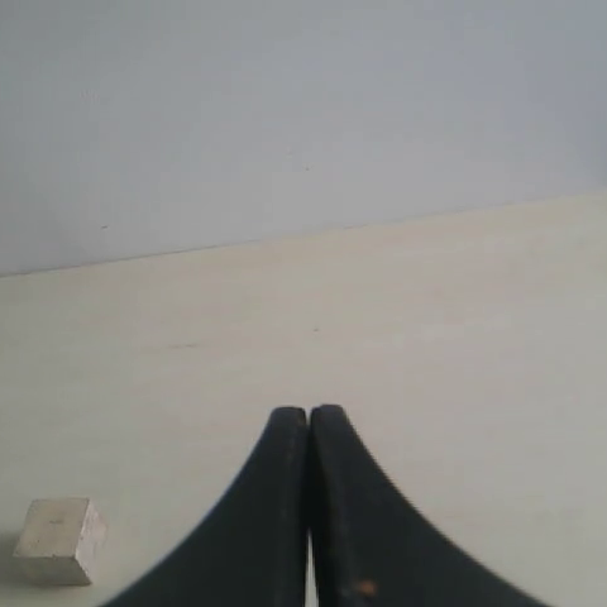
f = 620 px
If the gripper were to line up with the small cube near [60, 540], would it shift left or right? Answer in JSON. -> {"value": "left"}
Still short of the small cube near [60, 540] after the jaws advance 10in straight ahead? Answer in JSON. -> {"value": false}
